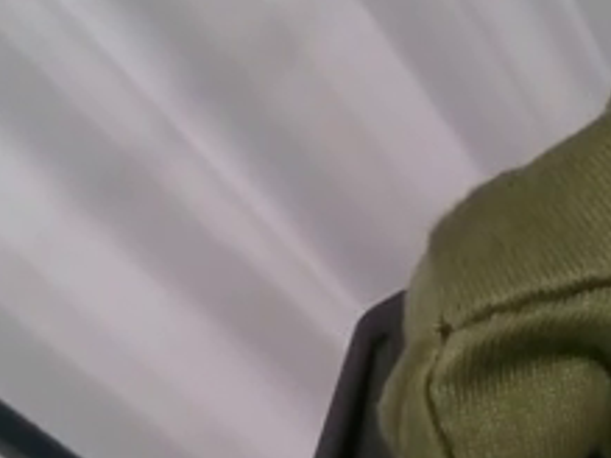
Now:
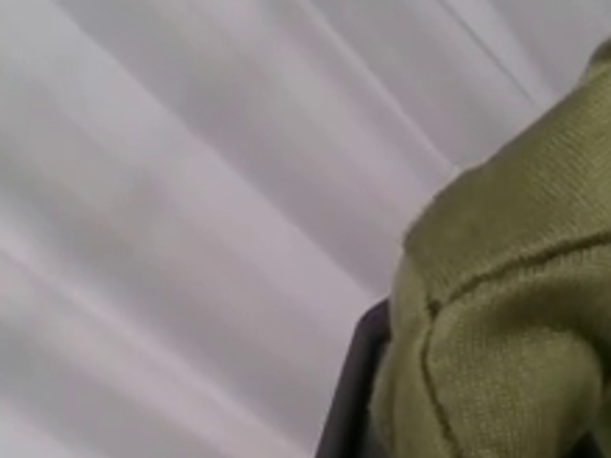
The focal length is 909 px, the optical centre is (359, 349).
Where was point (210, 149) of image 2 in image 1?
[358, 5]
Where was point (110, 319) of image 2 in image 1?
[225, 164]
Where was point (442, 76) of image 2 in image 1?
out of view
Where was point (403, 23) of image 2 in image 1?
out of view
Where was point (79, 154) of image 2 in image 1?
out of view
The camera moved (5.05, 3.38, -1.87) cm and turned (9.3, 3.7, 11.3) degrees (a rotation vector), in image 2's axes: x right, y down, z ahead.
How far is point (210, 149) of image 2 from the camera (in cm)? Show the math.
Same point in image 1: (358, 5)
Lens distortion: small
Corrected for the turn = (358, 5) rotated by (-9.3, -3.7, -11.3) degrees = (250, 175)
Parallax in x = 250 - 210 = 40 px
Pixels from centre = 250 - 359 = -109 px
Depth = (focal length * move right - pixels from centre * move ahead) / parallax = (909 * 5.05 - (-109) * (-1.87)) / 40 = (4590.45 - 203.83) / 40 = 4386.62 / 40 = 109.7 cm
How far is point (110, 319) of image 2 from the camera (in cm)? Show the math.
Same point in image 1: (225, 164)
Lens distortion: small
Corrected for the turn = (225, 164) rotated by (-9.3, -3.7, -11.3) degrees = (148, 347)
Parallax in x = 148 - 110 = 38 px
Pixels from centre = 148 - 359 = -211 px
Depth = (focal length * move right - pixels from centre * move ahead) / parallax = (909 * 5.05 - (-211) * (-1.87)) / 38 = (4590.45 - 394.57) / 38 = 4195.88 / 38 = 110.4 cm
